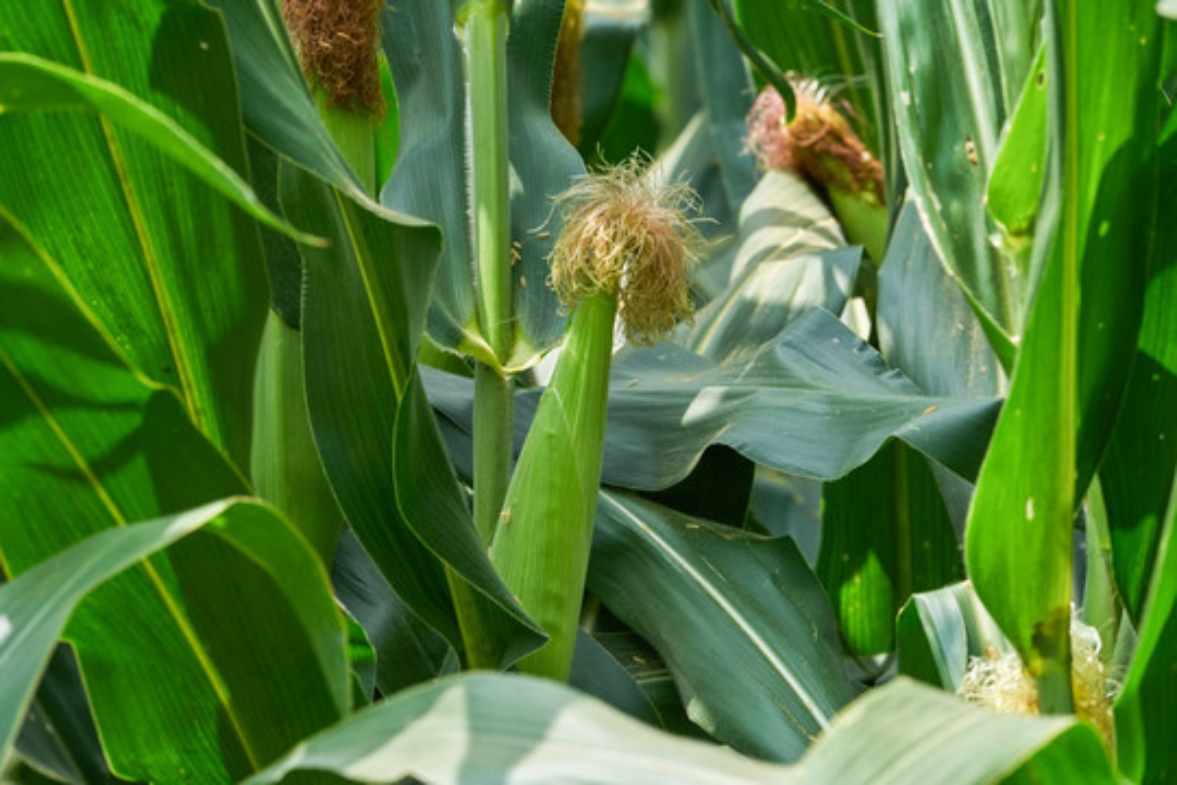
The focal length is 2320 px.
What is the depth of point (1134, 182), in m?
1.071
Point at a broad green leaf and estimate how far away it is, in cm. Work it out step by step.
Position in the image: (763, 411)
Endpoints: (437, 406), (995, 411)
Size in pixels = √((995 - 437)² + (411 - 406)²) = 558 px
True size ≈ 33.6 cm
Depth = focal length × true size / size in pixels = 2320 × 33.6 / 558 = 139.7 cm
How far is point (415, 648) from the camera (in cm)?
134.9
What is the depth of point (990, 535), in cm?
106.8
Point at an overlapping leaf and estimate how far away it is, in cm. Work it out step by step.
Position in the image: (724, 622)
Endpoints: (600, 496), (827, 725)
Size in pixels = √((827 - 600)² + (725 - 496)²) = 322 px
True size ≈ 18.6 cm
Depth = focal length × true size / size in pixels = 2320 × 18.6 / 322 = 134.0 cm
